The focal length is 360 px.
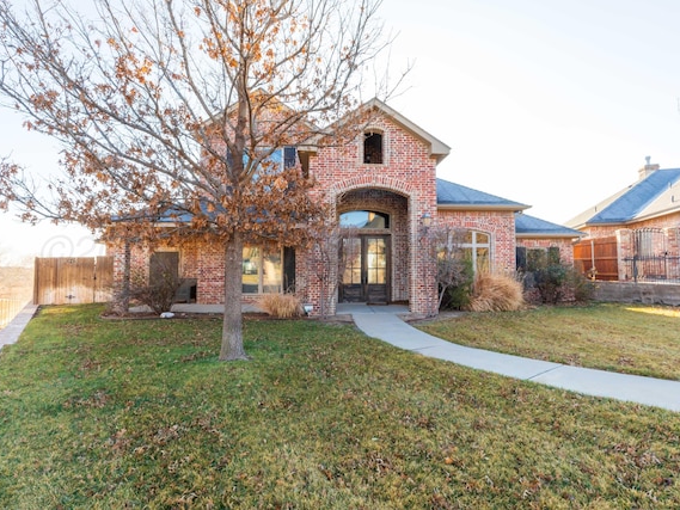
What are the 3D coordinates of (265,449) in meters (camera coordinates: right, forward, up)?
(-0.63, 3.10, -1.66)

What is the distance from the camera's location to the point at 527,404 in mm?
3844

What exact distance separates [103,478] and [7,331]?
337 inches

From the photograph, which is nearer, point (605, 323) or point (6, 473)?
point (6, 473)

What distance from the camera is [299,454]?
3014 millimetres

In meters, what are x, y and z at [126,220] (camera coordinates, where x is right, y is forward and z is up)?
(-3.25, 5.57, 0.53)

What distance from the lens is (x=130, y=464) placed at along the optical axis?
9.68 feet

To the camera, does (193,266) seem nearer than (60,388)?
No

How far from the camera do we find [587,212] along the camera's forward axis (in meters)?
22.1

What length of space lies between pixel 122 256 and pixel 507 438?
444 inches

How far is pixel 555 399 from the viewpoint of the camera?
12.9ft

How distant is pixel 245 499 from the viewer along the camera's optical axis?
2.49 meters

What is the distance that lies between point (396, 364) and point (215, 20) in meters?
5.42

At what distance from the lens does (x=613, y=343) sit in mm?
6566

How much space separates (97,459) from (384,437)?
2412 millimetres

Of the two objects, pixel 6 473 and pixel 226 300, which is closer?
pixel 6 473

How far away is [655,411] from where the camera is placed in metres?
3.56

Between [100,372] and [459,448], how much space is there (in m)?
4.96

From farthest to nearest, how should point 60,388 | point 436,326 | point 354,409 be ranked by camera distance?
point 436,326 > point 60,388 > point 354,409

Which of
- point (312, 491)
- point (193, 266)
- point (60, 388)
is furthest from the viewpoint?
point (193, 266)

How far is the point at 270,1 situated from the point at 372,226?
8.55 metres

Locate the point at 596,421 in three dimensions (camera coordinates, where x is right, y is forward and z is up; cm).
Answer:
(245, 342, -158)

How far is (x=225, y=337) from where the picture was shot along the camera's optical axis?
5704 millimetres
